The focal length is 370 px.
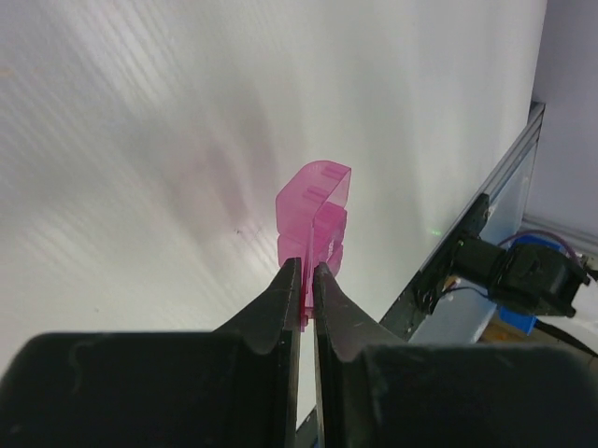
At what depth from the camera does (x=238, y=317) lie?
8.9 centimetres

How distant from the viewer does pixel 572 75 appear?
1.826ft

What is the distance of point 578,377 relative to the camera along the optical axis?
0.03 m

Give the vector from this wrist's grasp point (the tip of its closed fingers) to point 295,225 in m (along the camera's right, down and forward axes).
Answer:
(-0.005, -0.019, 0.018)

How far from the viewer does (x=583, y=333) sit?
428mm

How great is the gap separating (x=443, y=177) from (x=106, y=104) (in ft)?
1.22

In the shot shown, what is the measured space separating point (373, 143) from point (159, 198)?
0.18 meters

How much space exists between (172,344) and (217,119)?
0.17 meters

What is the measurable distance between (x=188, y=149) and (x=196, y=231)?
4.7 cm

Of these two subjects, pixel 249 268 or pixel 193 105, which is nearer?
pixel 193 105

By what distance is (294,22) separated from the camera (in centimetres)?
20.2

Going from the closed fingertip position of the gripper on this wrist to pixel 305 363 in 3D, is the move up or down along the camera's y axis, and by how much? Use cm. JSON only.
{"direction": "down", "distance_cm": 11.6}

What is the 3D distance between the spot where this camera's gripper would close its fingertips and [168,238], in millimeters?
88

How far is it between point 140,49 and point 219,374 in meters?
0.16

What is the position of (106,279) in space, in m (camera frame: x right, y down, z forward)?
(-0.098, 0.027, 0.180)

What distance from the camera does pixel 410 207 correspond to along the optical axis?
1.293 ft

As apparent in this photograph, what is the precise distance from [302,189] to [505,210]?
24.74 inches

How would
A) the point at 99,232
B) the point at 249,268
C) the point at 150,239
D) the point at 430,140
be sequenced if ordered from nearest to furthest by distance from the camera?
the point at 99,232
the point at 150,239
the point at 249,268
the point at 430,140

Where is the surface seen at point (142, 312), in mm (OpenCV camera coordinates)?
(-90, 49, 201)

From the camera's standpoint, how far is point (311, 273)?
0.427 ft

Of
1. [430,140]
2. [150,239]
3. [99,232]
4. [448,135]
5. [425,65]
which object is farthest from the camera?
[448,135]

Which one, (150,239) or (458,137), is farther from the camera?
(458,137)

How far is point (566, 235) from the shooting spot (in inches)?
30.38

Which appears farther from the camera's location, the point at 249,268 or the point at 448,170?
the point at 448,170

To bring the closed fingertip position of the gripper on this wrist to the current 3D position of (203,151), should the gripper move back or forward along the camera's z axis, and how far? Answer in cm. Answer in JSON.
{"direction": "forward", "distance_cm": 4.3}

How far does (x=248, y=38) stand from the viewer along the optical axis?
0.609 feet

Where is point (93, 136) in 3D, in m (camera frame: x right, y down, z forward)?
(-0.088, -0.037, 0.152)
